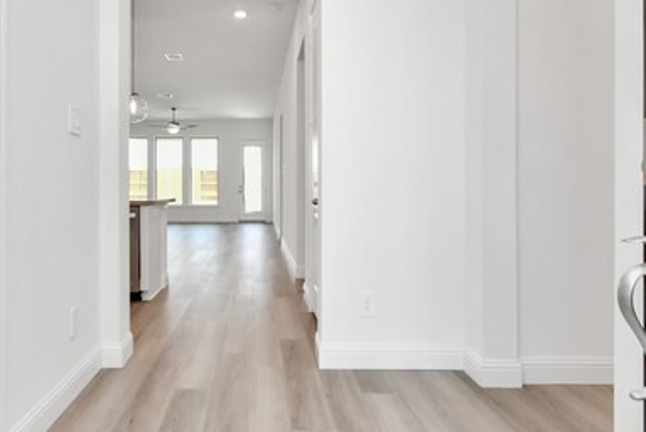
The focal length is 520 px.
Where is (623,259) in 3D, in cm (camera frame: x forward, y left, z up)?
(168, -87, -12)

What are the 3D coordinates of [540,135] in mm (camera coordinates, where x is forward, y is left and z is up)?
(2644, -1027, 394)

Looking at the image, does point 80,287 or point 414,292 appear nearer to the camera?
point 80,287

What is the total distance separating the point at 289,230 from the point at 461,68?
416 centimetres

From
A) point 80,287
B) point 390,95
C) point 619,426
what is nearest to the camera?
point 619,426

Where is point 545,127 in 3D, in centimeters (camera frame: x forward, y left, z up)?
(264, -105, 43)

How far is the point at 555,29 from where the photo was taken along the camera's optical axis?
2624 millimetres

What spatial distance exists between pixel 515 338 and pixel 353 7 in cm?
181

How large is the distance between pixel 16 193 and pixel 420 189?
1902mm

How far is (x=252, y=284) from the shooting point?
5.08m

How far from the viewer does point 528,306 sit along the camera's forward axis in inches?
107

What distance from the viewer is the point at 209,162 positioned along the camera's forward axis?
12.9 metres

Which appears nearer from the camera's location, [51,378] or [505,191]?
[51,378]

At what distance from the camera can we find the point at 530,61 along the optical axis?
2621 millimetres

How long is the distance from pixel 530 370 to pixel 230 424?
1.49 metres

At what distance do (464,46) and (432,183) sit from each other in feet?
2.36

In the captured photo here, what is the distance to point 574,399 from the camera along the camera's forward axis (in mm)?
2562

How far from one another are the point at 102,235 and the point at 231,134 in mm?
10566

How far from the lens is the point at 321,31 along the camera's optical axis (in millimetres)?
2727

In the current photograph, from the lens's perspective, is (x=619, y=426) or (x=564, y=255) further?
(x=564, y=255)

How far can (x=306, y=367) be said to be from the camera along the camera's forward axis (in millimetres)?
2792

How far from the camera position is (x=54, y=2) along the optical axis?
1.96m

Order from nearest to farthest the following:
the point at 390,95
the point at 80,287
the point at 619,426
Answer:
1. the point at 619,426
2. the point at 80,287
3. the point at 390,95
